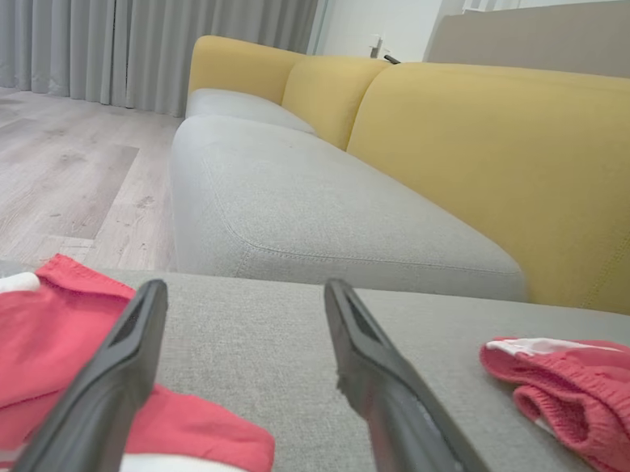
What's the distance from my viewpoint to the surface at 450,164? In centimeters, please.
About 105.8 centimeters

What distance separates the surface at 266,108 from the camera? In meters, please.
About 2.124 meters

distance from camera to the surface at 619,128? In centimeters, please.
About 71.6 centimeters

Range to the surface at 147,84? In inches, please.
About 124.7 inches

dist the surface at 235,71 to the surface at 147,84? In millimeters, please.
About 1060 millimeters

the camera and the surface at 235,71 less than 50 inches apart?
No

